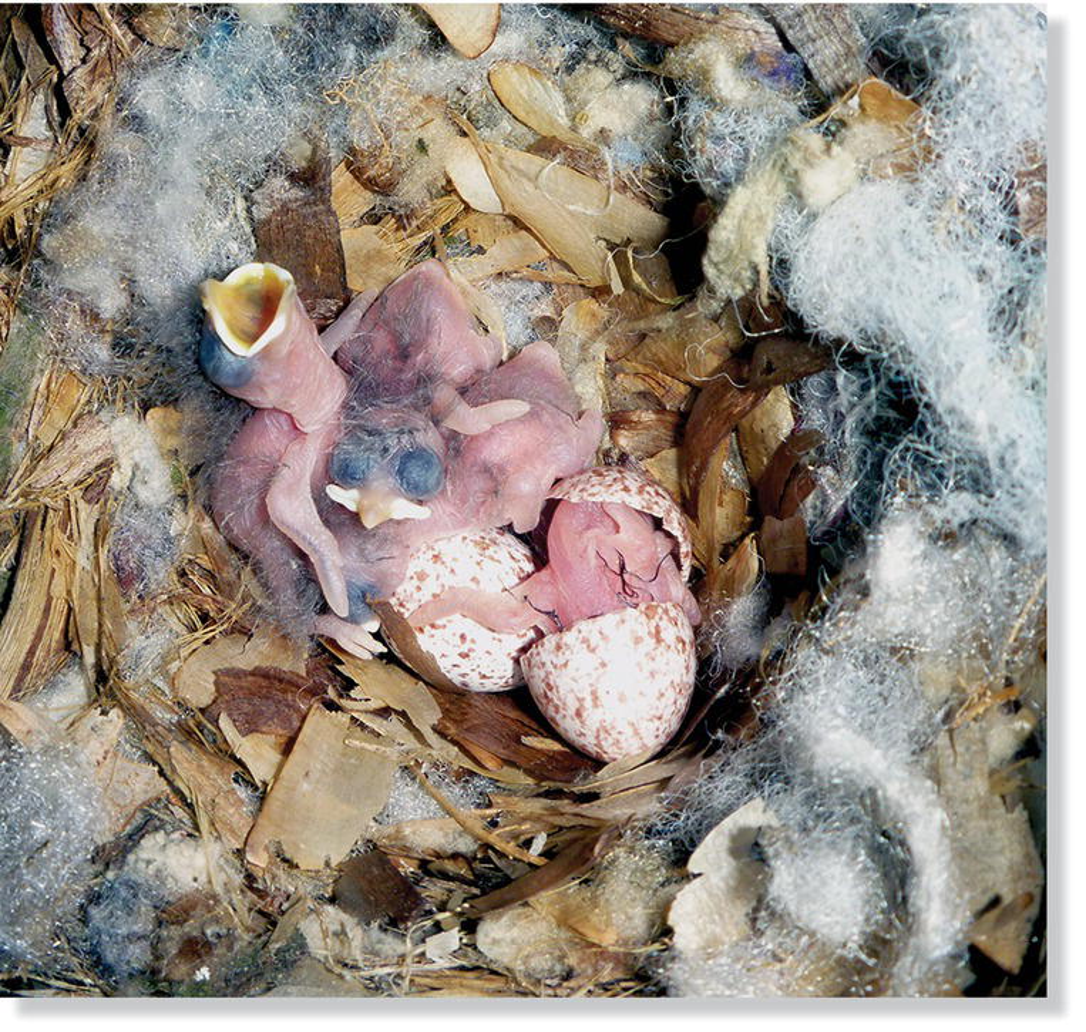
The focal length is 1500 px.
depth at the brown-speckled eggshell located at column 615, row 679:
11 centimeters.
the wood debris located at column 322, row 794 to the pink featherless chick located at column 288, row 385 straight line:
3 centimeters.
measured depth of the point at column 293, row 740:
11 centimeters.
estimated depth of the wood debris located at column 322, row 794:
11 centimeters.
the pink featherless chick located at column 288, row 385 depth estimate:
11 centimeters.
